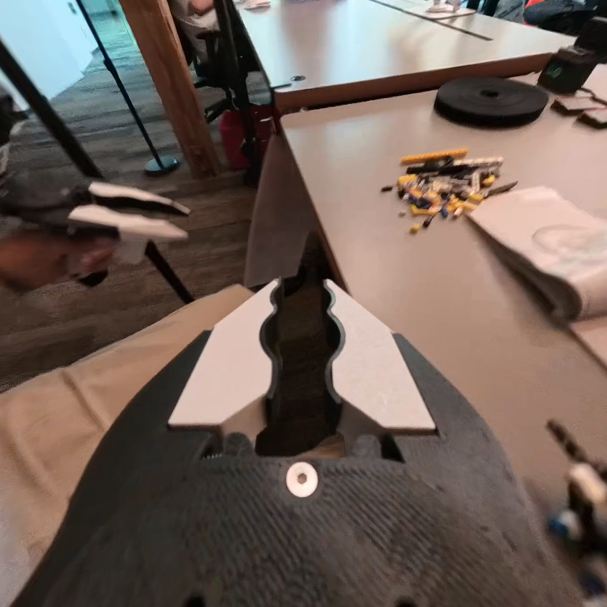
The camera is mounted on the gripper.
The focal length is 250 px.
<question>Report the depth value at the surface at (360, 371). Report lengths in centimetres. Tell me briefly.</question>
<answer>The camera is 7.8 cm from the surface at (360, 371).</answer>
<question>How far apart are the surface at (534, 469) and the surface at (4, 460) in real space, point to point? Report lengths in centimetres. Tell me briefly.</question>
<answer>About 49.5 cm, straight-line.</answer>
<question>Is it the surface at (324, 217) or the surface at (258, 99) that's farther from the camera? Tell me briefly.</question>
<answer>The surface at (258, 99), by depth.</answer>
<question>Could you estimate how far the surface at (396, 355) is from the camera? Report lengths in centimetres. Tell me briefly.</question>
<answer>8.4 cm from the camera.</answer>
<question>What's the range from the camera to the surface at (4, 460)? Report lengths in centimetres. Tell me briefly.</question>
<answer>About 27.6 cm.</answer>
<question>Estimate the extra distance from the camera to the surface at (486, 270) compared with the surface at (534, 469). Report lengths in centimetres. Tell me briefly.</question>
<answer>Just about 10.0 cm.</answer>
